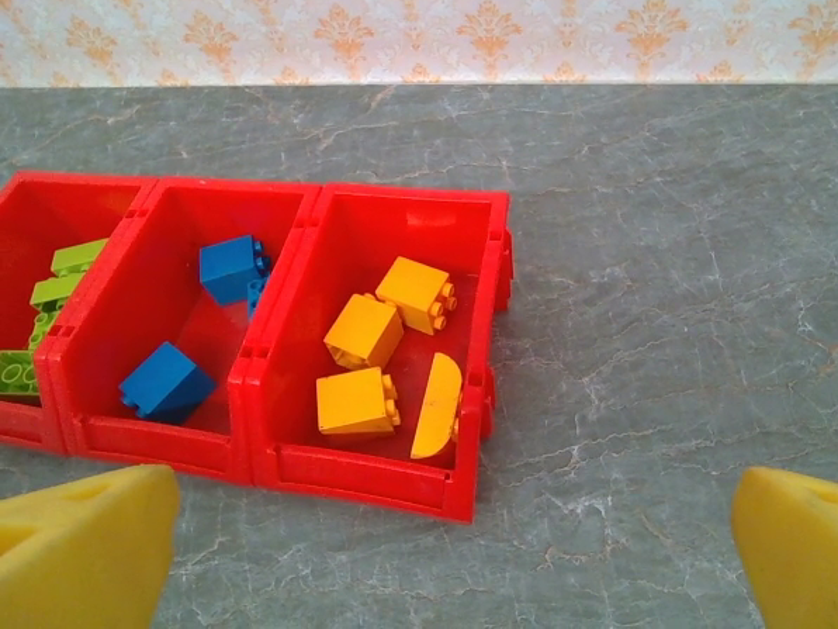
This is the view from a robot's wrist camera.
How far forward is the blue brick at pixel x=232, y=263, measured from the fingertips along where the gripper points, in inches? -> 11.1 inches
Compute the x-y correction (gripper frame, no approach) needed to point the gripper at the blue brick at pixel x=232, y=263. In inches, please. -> 6.1 inches left; 3.2 inches down
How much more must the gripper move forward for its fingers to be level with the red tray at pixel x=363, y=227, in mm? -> 274 millimeters
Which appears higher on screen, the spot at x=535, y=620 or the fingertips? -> The fingertips
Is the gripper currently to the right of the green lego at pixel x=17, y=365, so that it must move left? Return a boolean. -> True
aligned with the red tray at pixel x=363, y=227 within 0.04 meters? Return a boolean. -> False
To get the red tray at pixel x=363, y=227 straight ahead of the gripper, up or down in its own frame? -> Down
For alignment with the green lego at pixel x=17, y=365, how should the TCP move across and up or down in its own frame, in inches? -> 11.6 inches left; 5.3 inches down
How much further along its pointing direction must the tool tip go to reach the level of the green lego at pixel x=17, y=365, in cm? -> 23.8 centimeters
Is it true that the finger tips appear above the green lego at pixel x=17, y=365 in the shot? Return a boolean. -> False
